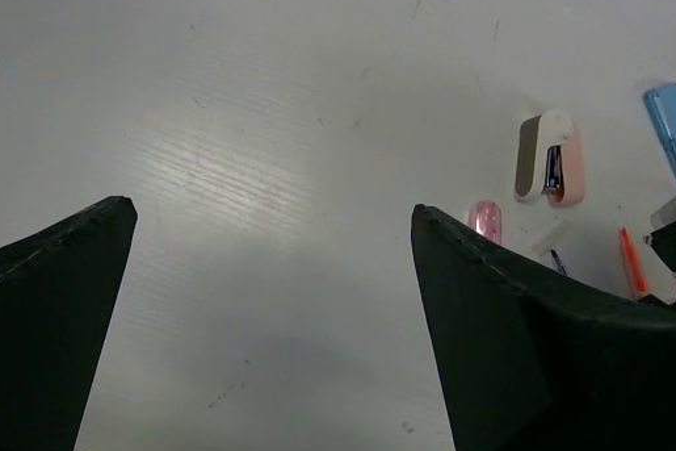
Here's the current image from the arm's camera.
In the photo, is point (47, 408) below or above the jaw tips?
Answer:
below
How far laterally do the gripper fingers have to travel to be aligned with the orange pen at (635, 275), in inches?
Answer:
10.1in right
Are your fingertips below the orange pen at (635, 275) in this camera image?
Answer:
no
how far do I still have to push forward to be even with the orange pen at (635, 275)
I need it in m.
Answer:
0.088m
